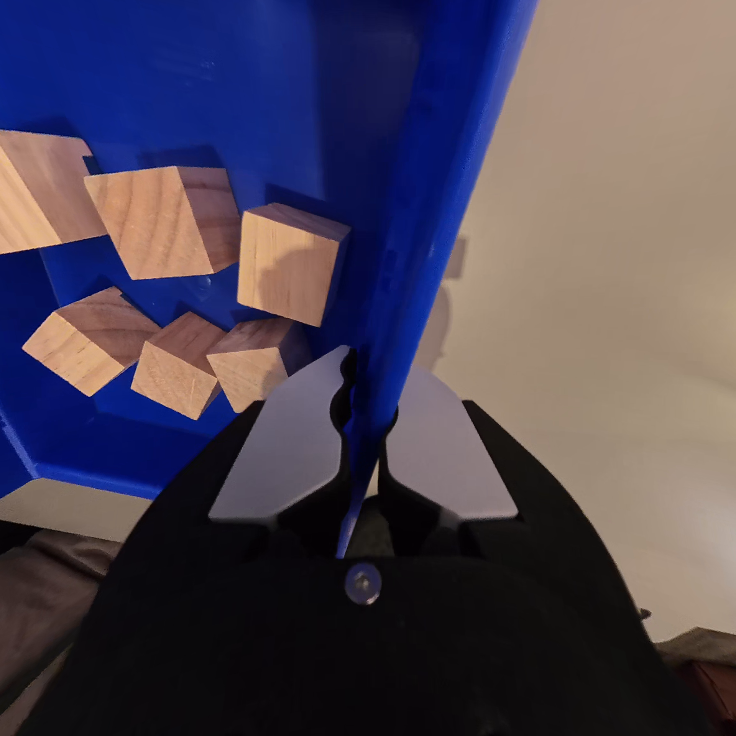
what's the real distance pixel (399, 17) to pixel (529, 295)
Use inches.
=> 5.0
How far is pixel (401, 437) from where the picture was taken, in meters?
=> 0.084
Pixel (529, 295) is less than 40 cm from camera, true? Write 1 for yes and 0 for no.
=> 1
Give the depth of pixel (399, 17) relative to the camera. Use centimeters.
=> 11.0
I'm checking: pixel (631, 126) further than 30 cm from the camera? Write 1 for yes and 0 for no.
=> 0
